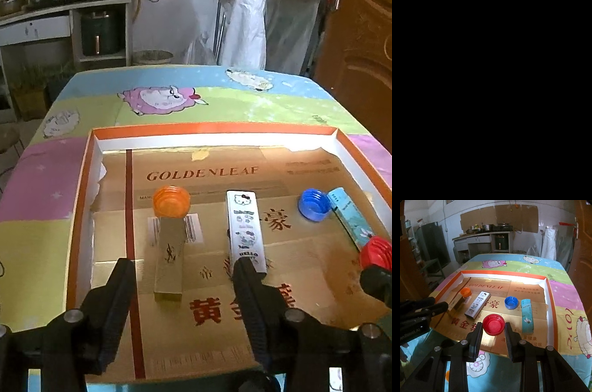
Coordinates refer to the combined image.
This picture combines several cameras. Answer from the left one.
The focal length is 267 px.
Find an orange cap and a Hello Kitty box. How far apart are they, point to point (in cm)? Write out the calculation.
Orange cap: pixel (170, 201), depth ≈ 21.2 cm
Hello Kitty box: pixel (244, 228), depth ≈ 19.8 cm
Gap across the image ≈ 6.0 cm
Depth gap = 21.2 − 19.8 = 1.4 cm
Distance = √(gap across the image² + depth gap²) = √(6.0² + 1.4²) = 6.2 cm
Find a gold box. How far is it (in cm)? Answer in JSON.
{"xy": [170, 264], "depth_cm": 17.0}
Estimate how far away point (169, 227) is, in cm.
18.9
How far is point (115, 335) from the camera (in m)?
0.080
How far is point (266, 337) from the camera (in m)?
0.071
